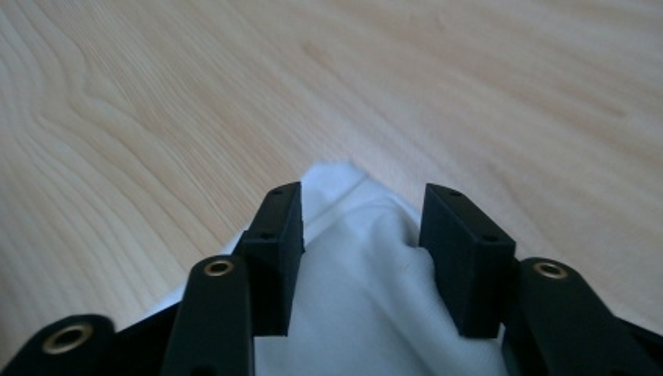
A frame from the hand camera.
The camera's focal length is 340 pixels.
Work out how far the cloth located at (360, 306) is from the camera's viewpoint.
about 9.5cm

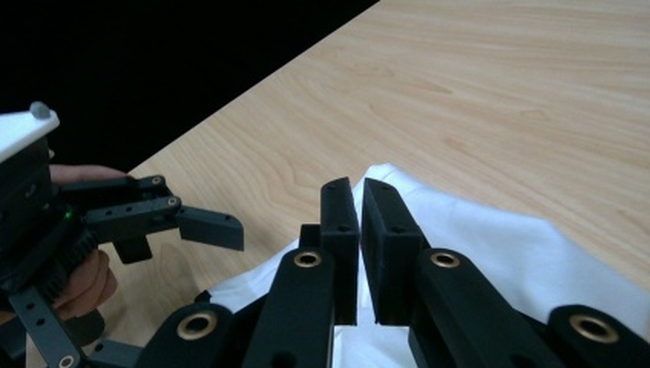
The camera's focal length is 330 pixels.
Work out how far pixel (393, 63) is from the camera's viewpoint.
about 37.0cm

